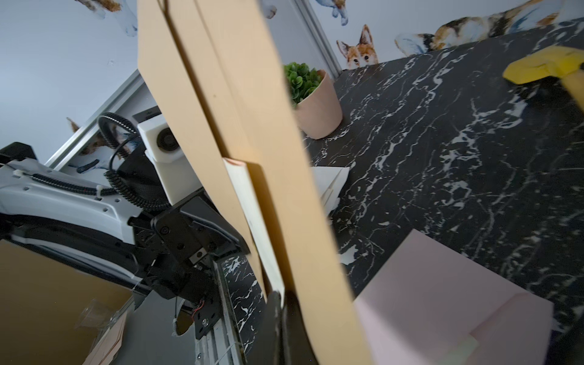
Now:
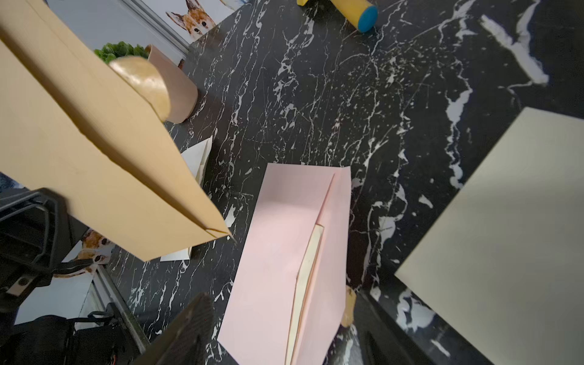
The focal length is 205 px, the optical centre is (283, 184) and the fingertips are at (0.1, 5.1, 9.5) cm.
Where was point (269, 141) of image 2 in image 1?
[420, 206]
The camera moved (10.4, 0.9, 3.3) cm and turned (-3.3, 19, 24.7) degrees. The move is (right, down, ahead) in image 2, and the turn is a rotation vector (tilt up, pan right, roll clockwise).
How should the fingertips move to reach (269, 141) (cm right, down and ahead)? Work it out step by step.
In image 1: (420, 206)
Lens distortion: small
Corrected for the turn = (420, 206) rotated by (3.3, -19, -24.7) degrees = (334, 154)
Disparity in x = 334 − 269 = 65 px
Pixels from centre = 334 − 283 = 51 px
Depth = (focal length × move right − pixels from centre × move ahead) ÷ disparity = (205 × 10.4 − 51 × 3.3) ÷ 65 = (2132 − 168.3) ÷ 65 = 1963.7 ÷ 65 = 30.2 cm
Right of the camera ≈ -2.1 cm
Down from the camera ≈ -6.0 cm
From the fingertips = (right, down, depth) − fingertips = (-2.1, -6.0, 30.2) − (0.1, 5.1, 9.5) = (-2.2, -11.1, 20.7) cm
Between the fingers? no
